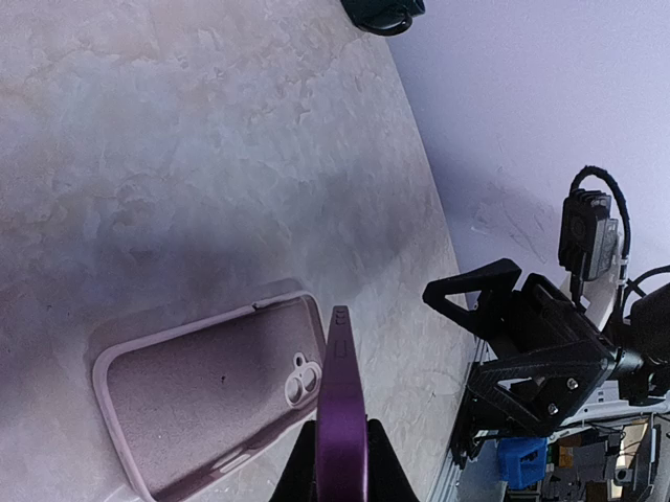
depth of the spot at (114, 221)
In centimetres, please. 14.2 cm
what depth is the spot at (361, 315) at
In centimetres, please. 30.6 cm
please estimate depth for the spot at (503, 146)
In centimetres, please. 56.0 cm
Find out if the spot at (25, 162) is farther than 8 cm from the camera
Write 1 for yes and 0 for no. 1
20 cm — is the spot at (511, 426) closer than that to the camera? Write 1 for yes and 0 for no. 0
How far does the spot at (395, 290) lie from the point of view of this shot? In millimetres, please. 369 mm
